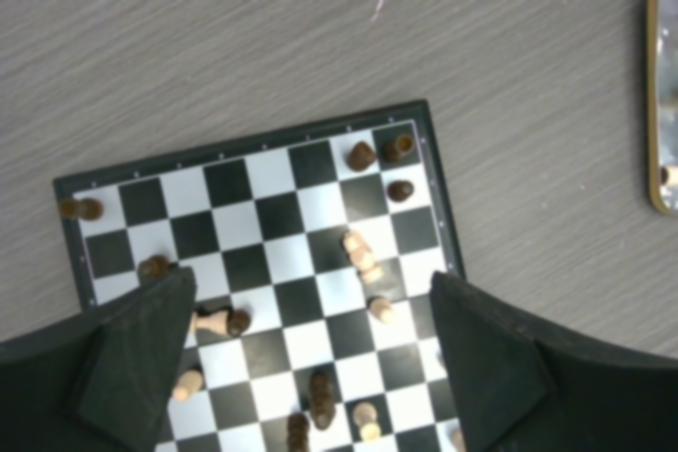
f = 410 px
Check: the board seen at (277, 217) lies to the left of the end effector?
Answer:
yes
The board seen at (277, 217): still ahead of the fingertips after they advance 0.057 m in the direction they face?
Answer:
yes
